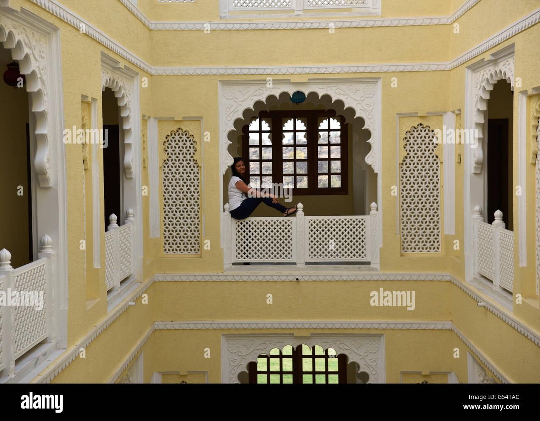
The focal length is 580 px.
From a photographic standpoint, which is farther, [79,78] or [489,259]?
[489,259]

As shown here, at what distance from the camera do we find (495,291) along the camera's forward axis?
214 inches

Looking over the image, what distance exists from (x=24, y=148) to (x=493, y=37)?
5157 millimetres

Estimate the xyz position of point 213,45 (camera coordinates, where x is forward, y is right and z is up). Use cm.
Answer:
(685, -67, 195)

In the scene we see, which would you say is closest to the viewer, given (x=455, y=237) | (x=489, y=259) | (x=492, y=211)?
(x=489, y=259)

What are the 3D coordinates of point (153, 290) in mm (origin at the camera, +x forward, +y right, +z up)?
(6992, -1408, -970)

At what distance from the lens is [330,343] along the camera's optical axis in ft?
23.2

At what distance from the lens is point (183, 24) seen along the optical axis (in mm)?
6824

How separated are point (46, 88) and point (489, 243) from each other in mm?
4186

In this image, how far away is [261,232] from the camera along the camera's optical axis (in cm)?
711

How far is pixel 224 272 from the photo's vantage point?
6.98m

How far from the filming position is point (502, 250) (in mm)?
5254

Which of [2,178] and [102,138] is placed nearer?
[102,138]

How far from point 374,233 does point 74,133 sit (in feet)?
12.8

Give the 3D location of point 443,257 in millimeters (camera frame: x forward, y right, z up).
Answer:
(6836, 2056, -559)

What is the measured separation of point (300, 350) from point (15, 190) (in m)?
5.18

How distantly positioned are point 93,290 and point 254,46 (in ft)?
11.5

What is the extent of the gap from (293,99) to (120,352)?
140 inches

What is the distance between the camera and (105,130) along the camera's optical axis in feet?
28.5

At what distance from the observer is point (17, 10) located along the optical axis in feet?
11.3

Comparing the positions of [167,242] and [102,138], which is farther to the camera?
[167,242]

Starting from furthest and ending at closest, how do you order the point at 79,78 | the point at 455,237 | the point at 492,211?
1. the point at 492,211
2. the point at 455,237
3. the point at 79,78

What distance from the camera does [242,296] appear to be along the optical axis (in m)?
7.00
